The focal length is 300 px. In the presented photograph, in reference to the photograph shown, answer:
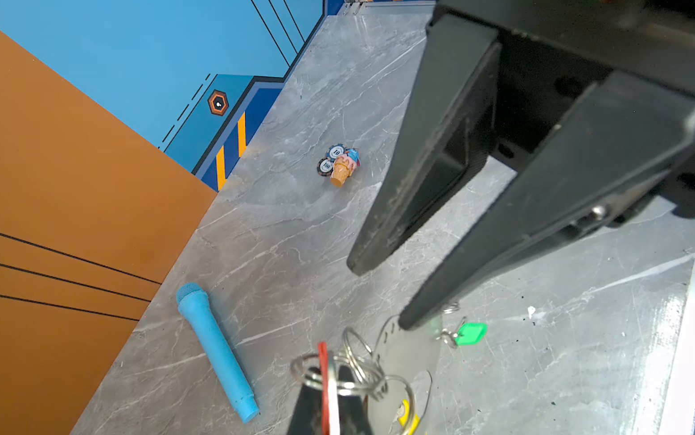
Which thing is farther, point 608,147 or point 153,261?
point 153,261

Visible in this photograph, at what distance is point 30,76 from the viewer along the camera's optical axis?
0.346 meters

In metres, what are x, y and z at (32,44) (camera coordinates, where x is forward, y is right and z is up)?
(0.341, -0.387, 0.199)

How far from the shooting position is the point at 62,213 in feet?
1.354

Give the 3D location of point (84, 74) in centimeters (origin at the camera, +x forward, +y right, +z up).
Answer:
(39.0, -36.5, 18.6)

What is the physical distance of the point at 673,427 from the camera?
307mm

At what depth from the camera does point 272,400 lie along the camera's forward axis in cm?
42.7

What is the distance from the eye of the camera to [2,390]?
1.355ft

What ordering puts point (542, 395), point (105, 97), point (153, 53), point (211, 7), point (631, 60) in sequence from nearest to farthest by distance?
1. point (631, 60)
2. point (542, 395)
3. point (105, 97)
4. point (153, 53)
5. point (211, 7)

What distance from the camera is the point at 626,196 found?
0.288 ft

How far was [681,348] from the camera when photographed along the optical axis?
32.6cm

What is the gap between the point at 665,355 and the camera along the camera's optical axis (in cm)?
32.7

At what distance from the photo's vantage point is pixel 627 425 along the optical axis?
31.6cm

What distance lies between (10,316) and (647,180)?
650 millimetres

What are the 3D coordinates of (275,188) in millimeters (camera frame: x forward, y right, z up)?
(581, -144, 53)

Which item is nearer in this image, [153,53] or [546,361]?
[546,361]

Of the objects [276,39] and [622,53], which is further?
[276,39]

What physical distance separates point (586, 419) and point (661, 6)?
387 millimetres

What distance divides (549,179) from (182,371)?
1.913 feet

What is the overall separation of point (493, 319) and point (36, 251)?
62.6 cm

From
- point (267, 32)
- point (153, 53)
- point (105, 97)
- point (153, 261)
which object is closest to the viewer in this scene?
point (105, 97)

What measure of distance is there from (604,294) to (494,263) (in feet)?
1.243

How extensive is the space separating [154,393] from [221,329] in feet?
0.493
